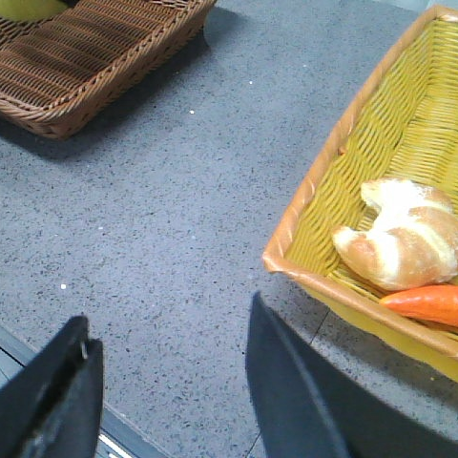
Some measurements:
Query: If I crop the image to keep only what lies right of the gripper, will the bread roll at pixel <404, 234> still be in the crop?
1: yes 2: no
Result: 1
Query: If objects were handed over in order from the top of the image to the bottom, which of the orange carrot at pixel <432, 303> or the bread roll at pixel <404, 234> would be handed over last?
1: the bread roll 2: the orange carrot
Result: 2
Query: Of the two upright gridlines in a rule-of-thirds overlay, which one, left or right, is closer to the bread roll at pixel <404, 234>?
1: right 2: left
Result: 1
